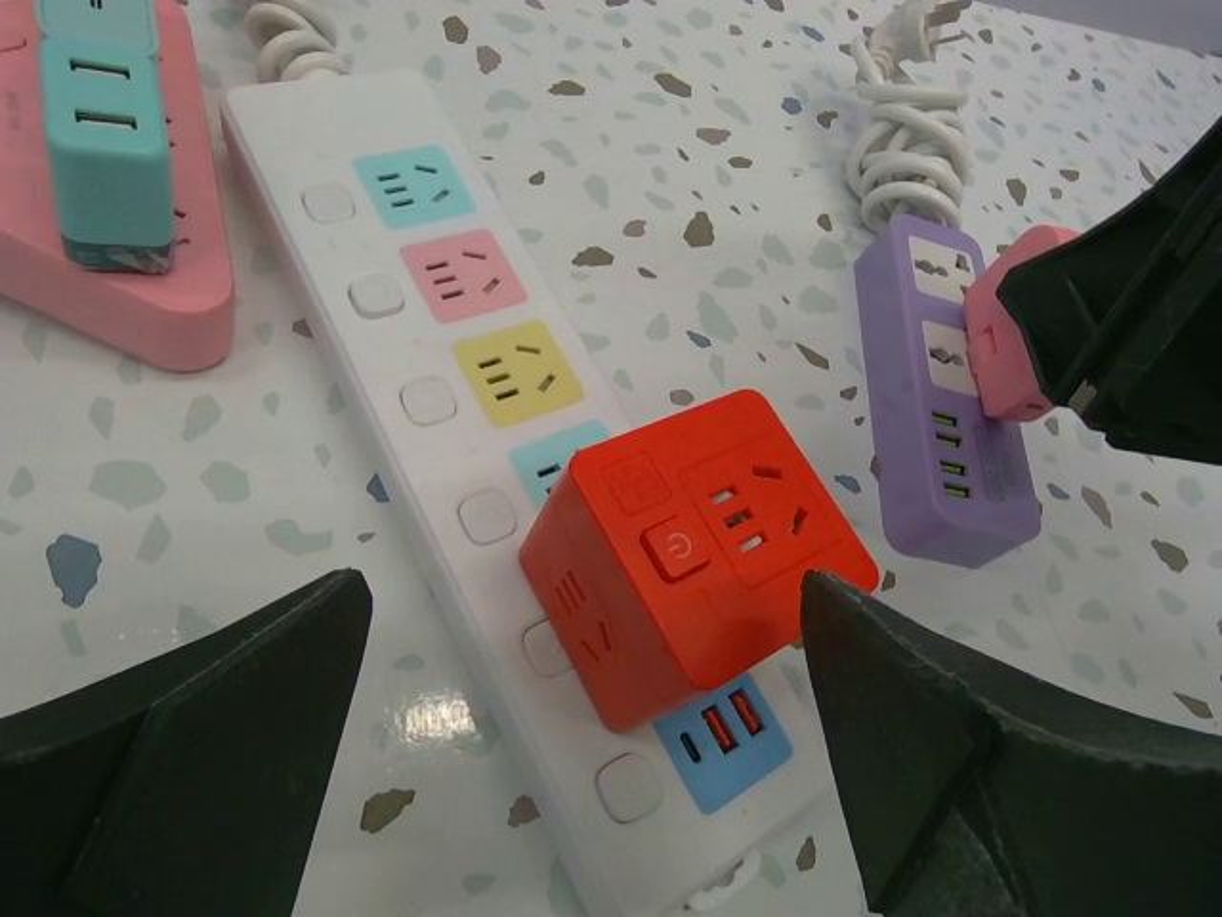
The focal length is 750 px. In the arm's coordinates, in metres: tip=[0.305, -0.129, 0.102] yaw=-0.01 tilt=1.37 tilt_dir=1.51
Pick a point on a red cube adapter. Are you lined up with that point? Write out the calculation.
Red cube adapter: at (676, 535)
Spot straight below the gripper: (529, 666)
Offset right in the picture ≈ 0.021 m
Offset up in the picture ≈ 0.014 m
Picture right, in the arm's axes = (cos(yaw), sin(yaw)) = (cos(-0.01), sin(-0.01)) = (1.000, -0.010)
Picture up, in the arm's axes = (-sin(yaw), cos(yaw)) = (0.010, 1.000)
Move = offset right × picture right + offset up × picture up = 0.021 × (1.000, -0.010) + 0.014 × (0.010, 1.000) = (0.021, 0.014) m
New position = tip + move = (0.305, -0.129) + (0.021, 0.014) = (0.326, -0.115) m
Length of the move = √(0.021² + 0.014²) = 0.025 m
Lined up (within 0.02 m)? 0.025 ≥ 0.02, so no
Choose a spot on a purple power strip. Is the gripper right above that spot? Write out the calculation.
Purple power strip: at (961, 505)
Spot straight below the gripper: (529, 666)
Offset right in the picture ≈ 0.157 m
Offset up in the picture ≈ 0.072 m
Picture right, in the arm's axes = (cos(yaw), sin(yaw)) = (cos(-0.01), sin(-0.01)) = (1.000, -0.010)
Picture up, in the arm's axes = (-sin(yaw), cos(yaw)) = (0.010, 1.000)
Move = offset right × picture right + offset up × picture up = 0.157 × (1.000, -0.010) + 0.072 × (0.010, 1.000) = (0.158, 0.070) m
New position = tip + move = (0.305, -0.129) + (0.158, 0.070) = (0.463, -0.059) m
Length of the move = √(0.158² + 0.070²) = 0.173 m
Lined up (within 0.02 m)? 0.173 ≥ 0.02, so no
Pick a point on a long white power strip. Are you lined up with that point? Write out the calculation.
Long white power strip: at (464, 371)
Spot straight below the gripper: (529, 666)
Offset right in the picture ≈ -0.027 m
Offset up in the picture ≈ 0.091 m
Picture right, in the arm's axes = (cos(yaw), sin(yaw)) = (cos(-0.01), sin(-0.01)) = (1.000, -0.010)
Picture up, in the arm's axes = (-sin(yaw), cos(yaw)) = (0.010, 1.000)
Move = offset right × picture right + offset up × picture up = -0.027 × (1.000, -0.010) + 0.091 × (0.010, 1.000) = (-0.026, 0.091) m
New position = tip + move = (0.305, -0.129) + (-0.026, 0.091) = (0.279, -0.038) m
Length of the move = √((-0.026)² + 0.091²) = 0.095 m
Lined up (within 0.02 m)? 0.095 ≥ 0.02, so no
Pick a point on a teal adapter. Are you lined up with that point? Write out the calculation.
Teal adapter: at (104, 109)
Spot straight below the gripper: (529, 666)
Offset right in the picture ≈ -0.124 m
Offset up in the picture ≈ 0.116 m
Picture right, in the arm's axes = (cos(yaw), sin(yaw)) = (cos(-0.01), sin(-0.01)) = (1.000, -0.010)
Picture up, in the arm's axes = (-sin(yaw), cos(yaw)) = (0.010, 1.000)
Move = offset right × picture right + offset up × picture up = -0.124 × (1.000, -0.010) + 0.116 × (0.010, 1.000) = (-0.123, 0.117) m
New position = tip + move = (0.305, -0.129) + (-0.123, 0.117) = (0.182, -0.012) m
Length of the move = √((-0.123)² + 0.117²) = 0.170 m
Lined up (within 0.02 m)? 0.170 ≥ 0.02, so no
